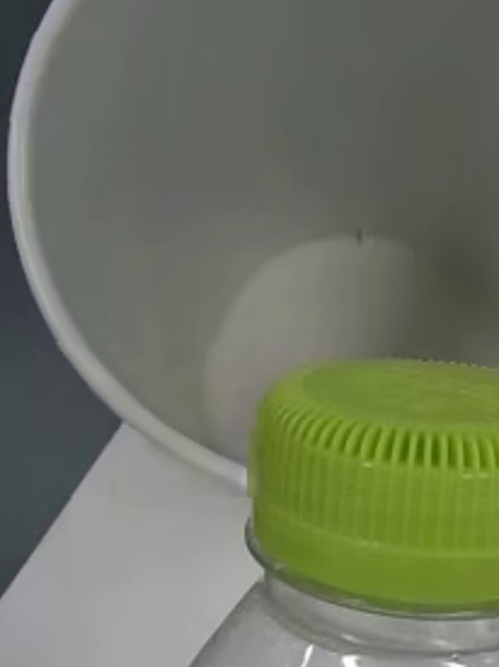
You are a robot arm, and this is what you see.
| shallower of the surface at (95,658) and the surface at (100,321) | the surface at (100,321) |
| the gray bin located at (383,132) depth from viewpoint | 17.2 inches |
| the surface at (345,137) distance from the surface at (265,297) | 4.0 inches |
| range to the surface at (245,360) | 19.7 inches |
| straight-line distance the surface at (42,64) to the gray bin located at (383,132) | 7.4 inches |
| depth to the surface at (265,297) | 20.1 inches |
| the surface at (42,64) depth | 11.5 inches |
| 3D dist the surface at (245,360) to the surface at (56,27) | 9.2 inches |
